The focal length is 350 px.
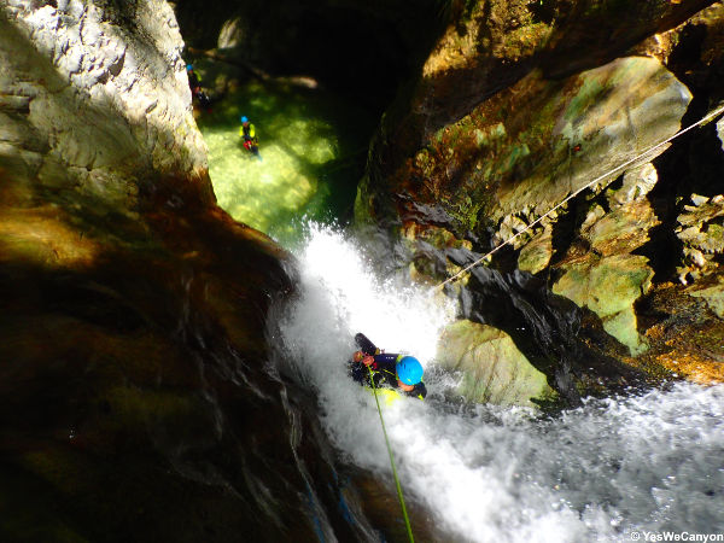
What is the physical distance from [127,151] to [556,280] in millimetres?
5174

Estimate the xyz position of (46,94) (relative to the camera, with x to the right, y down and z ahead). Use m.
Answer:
(-2.56, -1.44, 2.83)

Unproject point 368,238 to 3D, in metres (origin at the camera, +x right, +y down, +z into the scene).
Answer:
(0.12, -0.62, 6.47)

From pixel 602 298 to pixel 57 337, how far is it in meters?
5.29

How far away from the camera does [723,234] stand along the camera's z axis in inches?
138

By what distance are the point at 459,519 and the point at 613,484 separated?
188cm

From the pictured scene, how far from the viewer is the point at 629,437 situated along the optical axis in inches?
176

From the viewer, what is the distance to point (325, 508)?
2877 mm

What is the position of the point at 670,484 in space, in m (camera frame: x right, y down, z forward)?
(3.38, 2.33, 3.82)

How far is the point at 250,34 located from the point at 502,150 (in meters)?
6.15

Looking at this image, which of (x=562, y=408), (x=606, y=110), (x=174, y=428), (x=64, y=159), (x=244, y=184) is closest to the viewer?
(x=174, y=428)

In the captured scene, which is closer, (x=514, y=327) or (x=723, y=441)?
(x=723, y=441)

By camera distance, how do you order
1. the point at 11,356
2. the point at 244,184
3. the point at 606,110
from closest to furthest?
the point at 11,356 → the point at 606,110 → the point at 244,184

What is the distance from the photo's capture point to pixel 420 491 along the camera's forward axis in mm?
4273

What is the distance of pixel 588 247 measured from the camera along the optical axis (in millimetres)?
4332

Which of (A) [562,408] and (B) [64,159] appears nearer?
(B) [64,159]

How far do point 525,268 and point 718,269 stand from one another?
6.12 feet

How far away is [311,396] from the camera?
462cm

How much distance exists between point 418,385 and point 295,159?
5.08 metres

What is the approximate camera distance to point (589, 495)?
13.6 ft

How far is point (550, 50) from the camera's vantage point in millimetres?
3785

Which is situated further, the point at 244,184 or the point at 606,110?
the point at 244,184

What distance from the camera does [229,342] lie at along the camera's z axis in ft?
10.8
